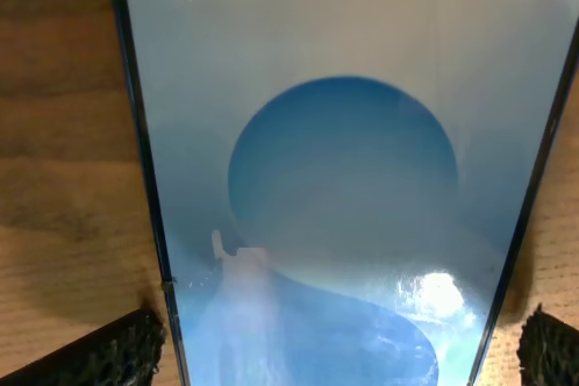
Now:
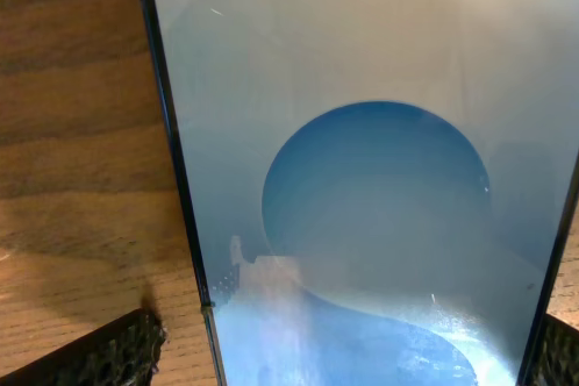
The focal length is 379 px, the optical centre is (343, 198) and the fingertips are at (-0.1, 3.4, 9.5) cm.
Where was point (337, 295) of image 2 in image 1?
[304, 275]
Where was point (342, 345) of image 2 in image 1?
[307, 326]
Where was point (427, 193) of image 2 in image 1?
[395, 174]
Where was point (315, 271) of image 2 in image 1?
[283, 252]
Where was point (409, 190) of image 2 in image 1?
[378, 170]
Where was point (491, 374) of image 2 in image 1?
[450, 355]
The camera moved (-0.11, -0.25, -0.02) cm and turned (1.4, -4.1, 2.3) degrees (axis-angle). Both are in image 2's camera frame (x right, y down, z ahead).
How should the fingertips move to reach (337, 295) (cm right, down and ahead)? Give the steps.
In image 1: (304, 275)
Lens distortion: small
Without the rotation = (304, 275) rotated by (-1.4, 4.1, -2.3) degrees = (334, 285)
Shift in y = 285 - 295 = -10 px
Pixels from centre = 285 - 198 = 87 px
Depth = (focal length * move down - pixels from centre * move ahead) / shift = (379 * (-0.25) - 87 * (-0.02)) / (-10) = (-94.75 - (-1.74)) / (-10) = -93.01 / (-10) = 9.3 cm
Right of the camera = (x - centre x) * depth / focal length = (337 - 343) * 9.3 / 379 = -0.1 cm
Down from the camera = (y - centre y) * depth / focal length = (295 - 198) * 9.3 / 379 = 2.4 cm
From the fingertips = (right, down, depth) - fingertips = (-0.1, 2.4, 9.3) - (-0.1, 3.4, 9.5) = (0.0, -1.0, -0.2) cm
Between the fingers? yes
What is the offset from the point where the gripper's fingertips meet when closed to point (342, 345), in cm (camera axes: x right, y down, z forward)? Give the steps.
In image 1: (307, 326)
Lens distortion: small
Without the rotation = (307, 326) rotated by (-1.4, 4.1, -2.3) degrees = (339, 337)
Shift in y = 337 - 345 = -8 px, too small to triangulate
Depth by eye: about 9.2 cm
Right of the camera = (x - centre x) * depth / focal length = (342 - 343) * 9.2 / 379 = 0.0 cm
Down from the camera = (y - centre y) * depth / focal length = (345 - 198) * 9.2 / 379 = 3.6 cm
From the fingertips = (right, down, depth) - fingertips = (0.0, 3.6, 9.2) - (-0.1, 3.4, 9.5) = (0.1, 0.2, -0.3) cm
Between the fingers? yes
